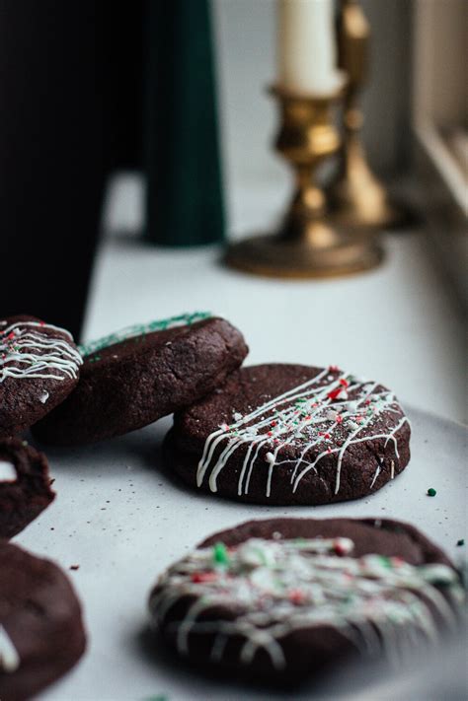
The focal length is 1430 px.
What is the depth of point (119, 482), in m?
0.463
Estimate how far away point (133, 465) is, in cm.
47.2
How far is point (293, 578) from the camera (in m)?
0.389
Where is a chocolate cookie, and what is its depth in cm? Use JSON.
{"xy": [306, 595], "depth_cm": 38.4}
